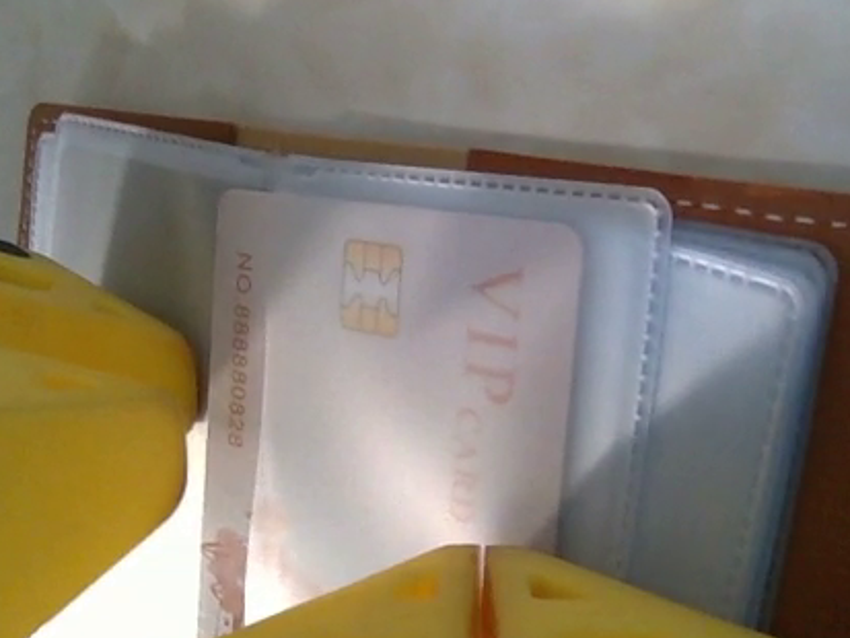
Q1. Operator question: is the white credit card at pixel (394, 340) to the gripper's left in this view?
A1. yes

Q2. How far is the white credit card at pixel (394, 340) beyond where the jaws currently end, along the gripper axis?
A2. 0.017 m more.

